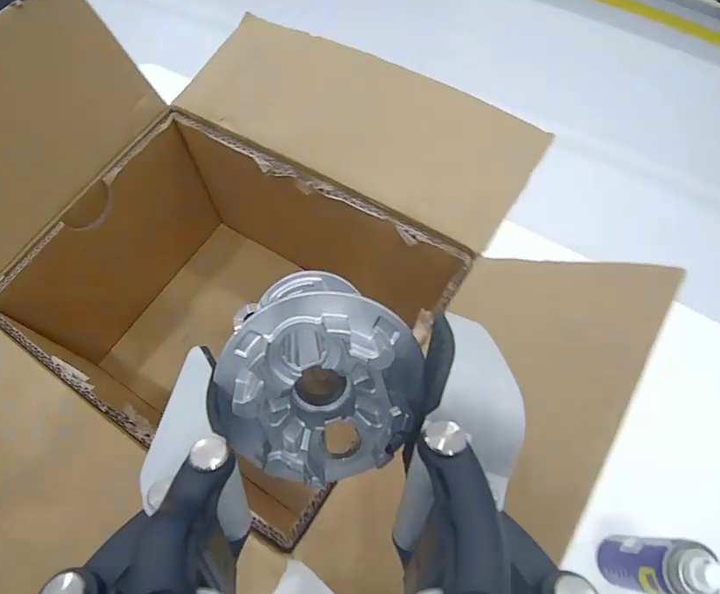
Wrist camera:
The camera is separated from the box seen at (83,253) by 36 centimeters.
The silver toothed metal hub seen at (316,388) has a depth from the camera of 11 centimeters.
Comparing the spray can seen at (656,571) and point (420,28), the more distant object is point (420,28).
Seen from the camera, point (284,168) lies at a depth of 35 centimeters.
